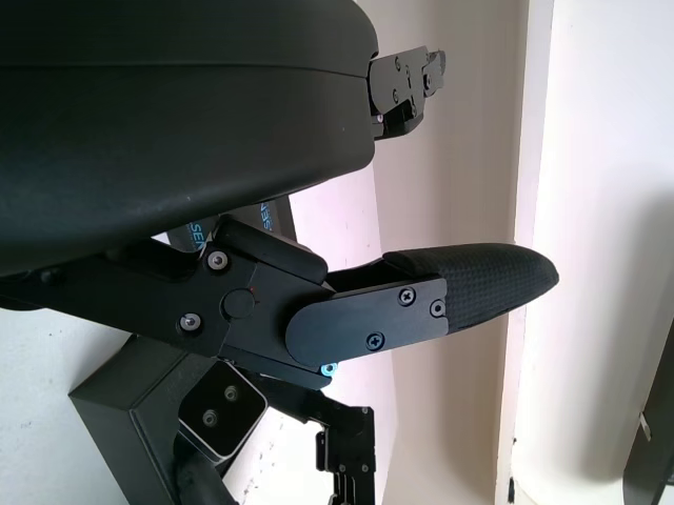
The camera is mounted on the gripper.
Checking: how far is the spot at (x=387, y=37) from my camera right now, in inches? 18.1 inches
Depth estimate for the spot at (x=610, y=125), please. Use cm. 44.8 centimeters
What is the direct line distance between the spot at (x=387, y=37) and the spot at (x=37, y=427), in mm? 463 millimeters
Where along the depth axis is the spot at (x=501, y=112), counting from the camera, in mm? 465 millimeters
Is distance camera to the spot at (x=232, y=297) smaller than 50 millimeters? nope
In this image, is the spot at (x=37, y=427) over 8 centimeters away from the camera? yep
